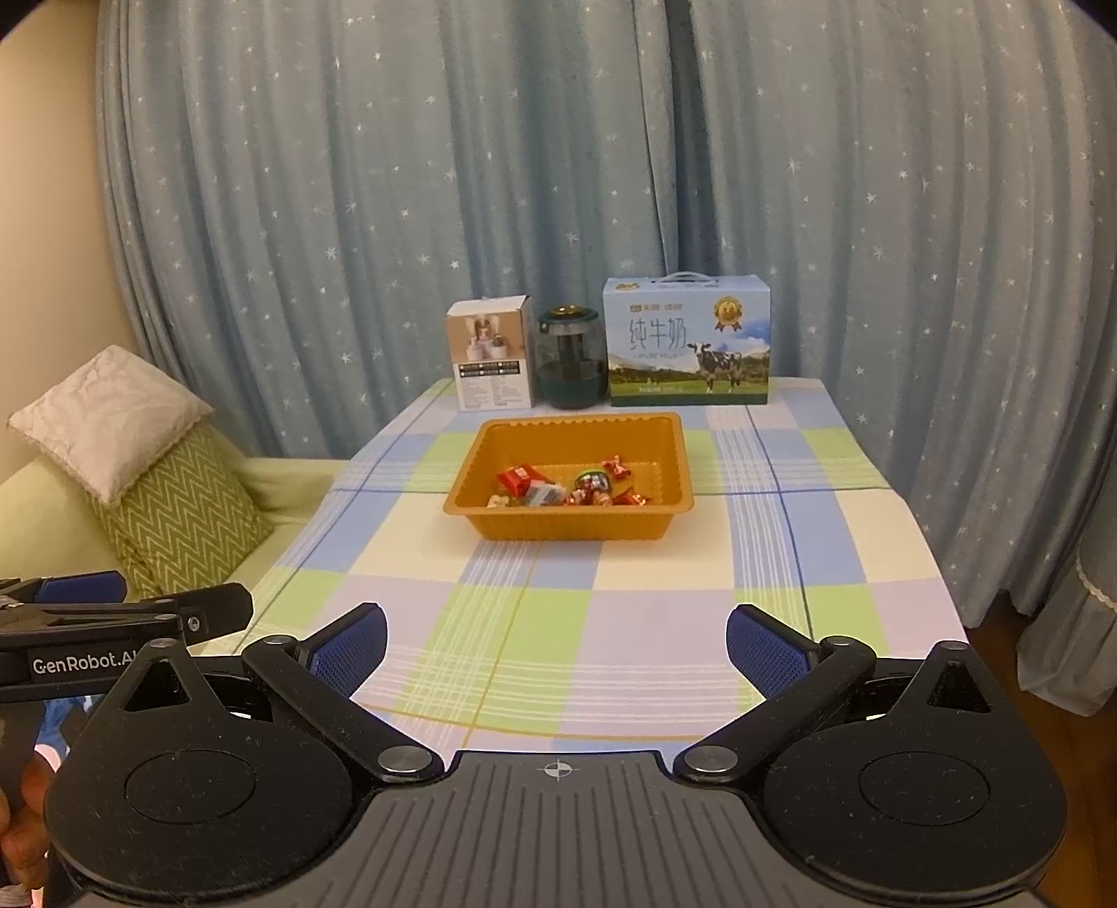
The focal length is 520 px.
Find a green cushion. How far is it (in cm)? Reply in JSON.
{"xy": [180, 531], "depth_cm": 101.7}
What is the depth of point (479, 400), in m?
0.938
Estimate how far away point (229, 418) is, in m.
1.355
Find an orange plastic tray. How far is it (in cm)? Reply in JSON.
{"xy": [560, 445], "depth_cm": 73.2}
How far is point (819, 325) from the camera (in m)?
0.931
